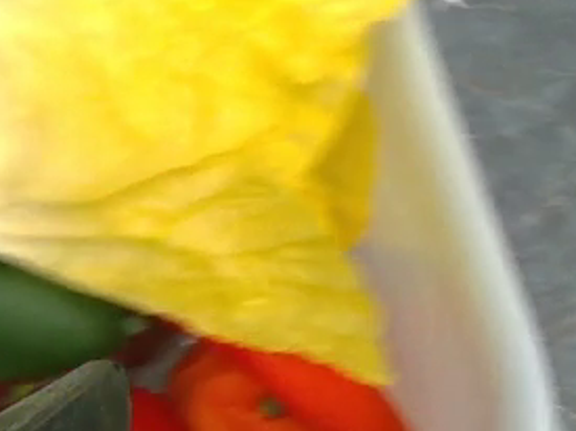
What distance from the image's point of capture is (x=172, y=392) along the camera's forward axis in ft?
0.999

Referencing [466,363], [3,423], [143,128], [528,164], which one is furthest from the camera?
[528,164]

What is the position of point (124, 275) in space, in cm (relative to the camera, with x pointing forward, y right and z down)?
(22.2, -3.8, 1.5)

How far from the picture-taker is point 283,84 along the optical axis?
7.85 inches

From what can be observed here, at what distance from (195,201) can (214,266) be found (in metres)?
0.016

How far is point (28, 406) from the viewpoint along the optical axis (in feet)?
0.405

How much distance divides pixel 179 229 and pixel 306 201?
0.030 meters

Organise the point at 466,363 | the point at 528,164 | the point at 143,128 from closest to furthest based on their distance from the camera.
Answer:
the point at 143,128, the point at 466,363, the point at 528,164

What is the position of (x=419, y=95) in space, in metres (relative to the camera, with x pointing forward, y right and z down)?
(0.246, 0.036, -0.032)

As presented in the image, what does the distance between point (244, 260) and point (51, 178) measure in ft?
0.154

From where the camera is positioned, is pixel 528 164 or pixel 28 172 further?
pixel 528 164

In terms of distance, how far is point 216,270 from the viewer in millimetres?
213

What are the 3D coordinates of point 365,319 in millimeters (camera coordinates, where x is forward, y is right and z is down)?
(217, 19, 25)

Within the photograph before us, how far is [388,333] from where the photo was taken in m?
0.269

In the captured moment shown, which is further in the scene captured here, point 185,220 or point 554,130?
point 554,130

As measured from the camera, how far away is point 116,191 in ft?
0.684

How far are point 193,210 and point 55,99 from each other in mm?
40

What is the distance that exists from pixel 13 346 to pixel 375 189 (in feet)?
0.378

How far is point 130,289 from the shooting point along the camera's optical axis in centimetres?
22.4

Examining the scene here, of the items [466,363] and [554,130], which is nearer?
[466,363]

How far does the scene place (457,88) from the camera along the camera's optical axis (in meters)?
0.407

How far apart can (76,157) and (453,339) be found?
10.6cm

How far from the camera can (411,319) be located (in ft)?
0.843
